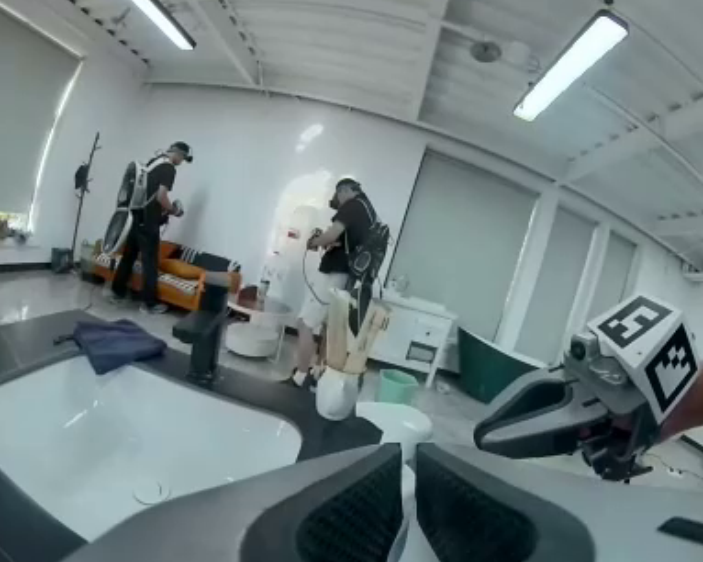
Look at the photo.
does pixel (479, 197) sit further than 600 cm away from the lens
No.

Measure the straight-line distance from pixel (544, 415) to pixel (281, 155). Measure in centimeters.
About 351.7 cm apart.

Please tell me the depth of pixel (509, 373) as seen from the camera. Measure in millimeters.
Approximately 2189 mm.

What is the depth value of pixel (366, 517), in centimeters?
Depth: 7.2 cm.

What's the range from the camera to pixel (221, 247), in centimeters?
I'd say 322.8 cm.

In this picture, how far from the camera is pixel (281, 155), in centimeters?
Somewhere near 315.7 cm.

